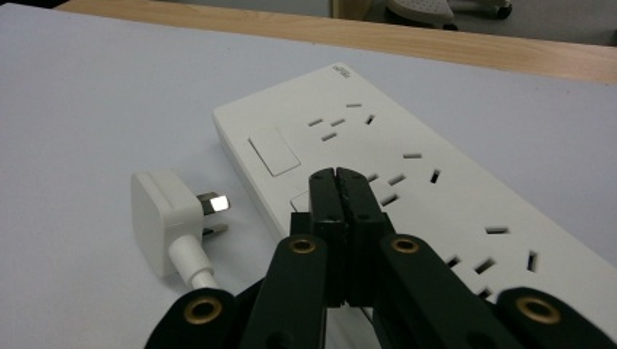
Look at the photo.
What's the depth to the white plug? Answer: 11.4 centimetres.
Not the length, the width: how wide is the flat rocker switch? Answer: 1.4 centimetres.
i need the depth for the flat rocker switch Answer: 14.5 centimetres.
Measure the flat rocker switch located at x=274, y=151 to the white plug located at x=156, y=214, straight line. Answer: 5.6 centimetres.
